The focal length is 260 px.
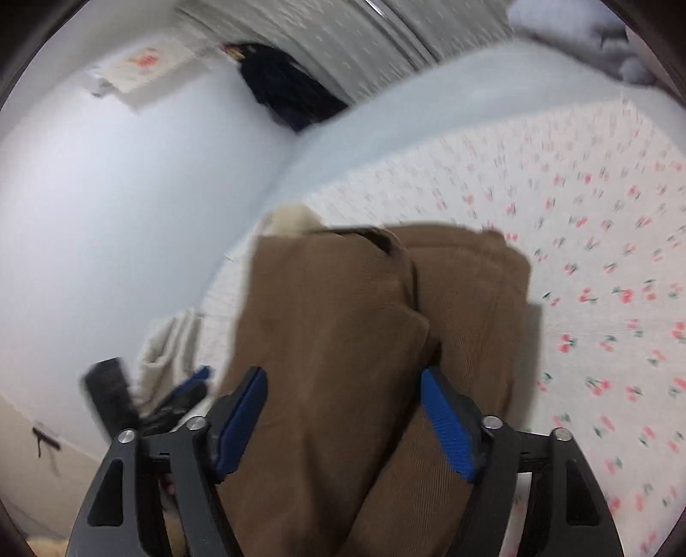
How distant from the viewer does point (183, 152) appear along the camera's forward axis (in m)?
1.388

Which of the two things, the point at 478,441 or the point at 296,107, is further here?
the point at 296,107

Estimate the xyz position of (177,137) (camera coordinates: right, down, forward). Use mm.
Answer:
(-1198, -1173, 1337)

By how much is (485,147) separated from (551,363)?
30.7 cm

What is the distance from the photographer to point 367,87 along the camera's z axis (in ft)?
5.482

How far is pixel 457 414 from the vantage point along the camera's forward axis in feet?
0.258

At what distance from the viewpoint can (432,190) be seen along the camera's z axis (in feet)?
1.032

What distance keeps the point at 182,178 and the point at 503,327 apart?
1.926 meters

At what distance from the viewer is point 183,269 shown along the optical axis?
139.8 centimetres

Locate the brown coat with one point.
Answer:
(343, 300)

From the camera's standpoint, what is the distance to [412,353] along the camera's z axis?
12.6cm

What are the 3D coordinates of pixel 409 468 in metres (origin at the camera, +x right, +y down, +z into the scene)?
(0.033, 0.086, 0.113)

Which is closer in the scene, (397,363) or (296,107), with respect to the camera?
(397,363)

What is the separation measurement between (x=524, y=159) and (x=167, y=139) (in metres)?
2.045

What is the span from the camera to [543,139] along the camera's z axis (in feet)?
0.732

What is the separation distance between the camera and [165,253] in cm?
131.5

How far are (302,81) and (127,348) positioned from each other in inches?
93.37

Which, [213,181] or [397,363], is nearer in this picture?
[397,363]
